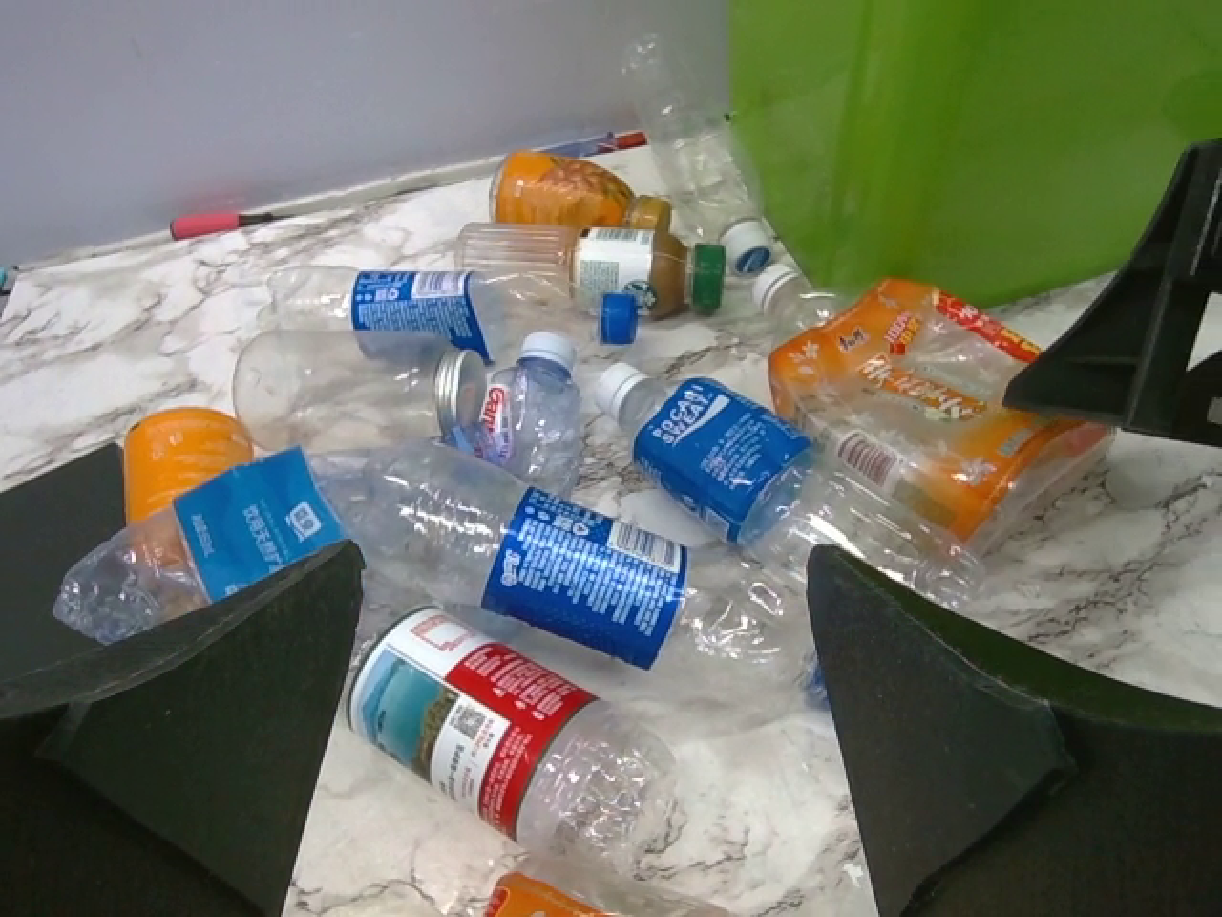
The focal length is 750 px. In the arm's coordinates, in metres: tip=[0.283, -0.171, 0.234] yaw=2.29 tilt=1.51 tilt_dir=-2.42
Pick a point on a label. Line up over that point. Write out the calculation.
Label: pixel (579, 574)
Spot straight below the gripper: (634, 770)
Error right in the picture: about -0.020 m
Error up in the picture: about 0.072 m
Picture right, in the arm's axes = (cos(yaw), sin(yaw)) = (cos(2.29), sin(2.29)) = (-0.659, 0.752)
Picture up, in the arm's axes = (-sin(yaw), cos(yaw)) = (-0.752, -0.659)
Move = error right * picture right + error up * picture up = -0.020 * (-0.659, 0.752) + 0.072 * (-0.752, -0.659) = (-0.041, -0.062) m
Goal = tip + move = (0.283, -0.171) + (-0.041, -0.062) = (0.242, -0.233) m
Length of the move = sqrt((-0.041)^2 + (-0.062)^2) = 0.074 m
Lined up before the move (within 0.02 m)? 0.074 >= 0.02, so no
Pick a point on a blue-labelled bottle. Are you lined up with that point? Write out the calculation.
Blue-labelled bottle: pixel (739, 467)
Spot straight below the gripper: (634, 770)
Error right in the picture: about 0.051 m
Error up in the picture: about 0.135 m
Picture right, in the arm's axes = (cos(yaw), sin(yaw)) = (cos(2.29), sin(2.29)) = (-0.659, 0.752)
Picture up, in the arm's axes = (-sin(yaw), cos(yaw)) = (-0.752, -0.659)
Move = error right * picture right + error up * picture up = 0.051 * (-0.659, 0.752) + 0.135 * (-0.752, -0.659) = (-0.135, -0.051) m
Goal = tip + move = (0.283, -0.171) + (-0.135, -0.051) = (0.148, -0.222) m
Length of the move = sqrt((-0.135)^2 + (-0.051)^2) = 0.144 m
Lined up (within 0.02 m)? 0.144 >= 0.02, so no
